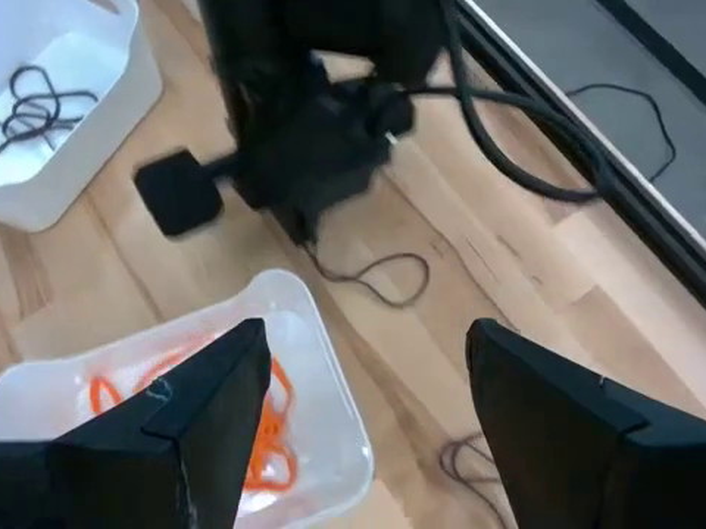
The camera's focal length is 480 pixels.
point (627, 125) camera distance = 55 inches
point (378, 215) depth estimate = 15 inches
point-to-point distance point (536, 425)–point (487, 184) = 13 inches
depth to point (231, 157) = 12 inches
farther item, point (186, 460) vs point (487, 184) = point (487, 184)
point (536, 425) observed depth = 3 inches
point (33, 393) z-depth = 11 inches
